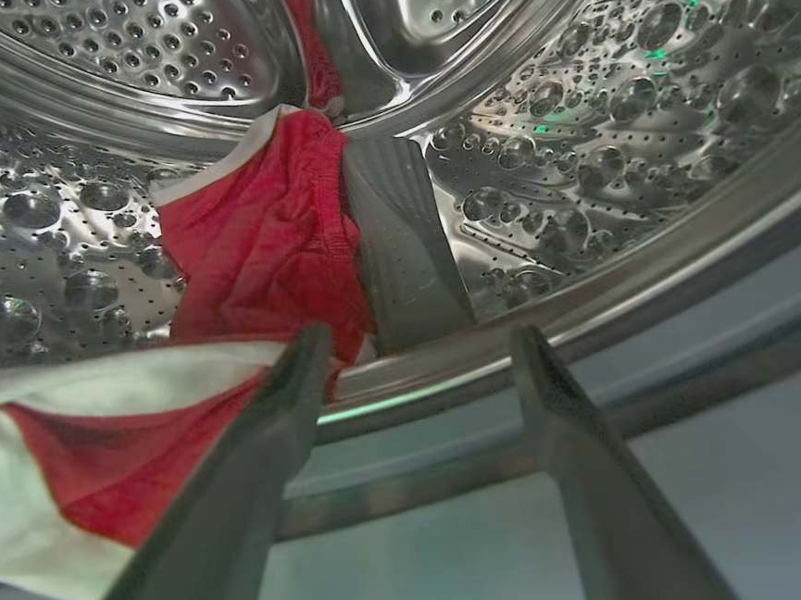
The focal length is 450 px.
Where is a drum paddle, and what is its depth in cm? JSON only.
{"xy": [401, 242], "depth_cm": 27.6}
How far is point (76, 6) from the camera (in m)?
0.25
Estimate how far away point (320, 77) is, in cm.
32.6
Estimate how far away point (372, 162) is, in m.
0.31
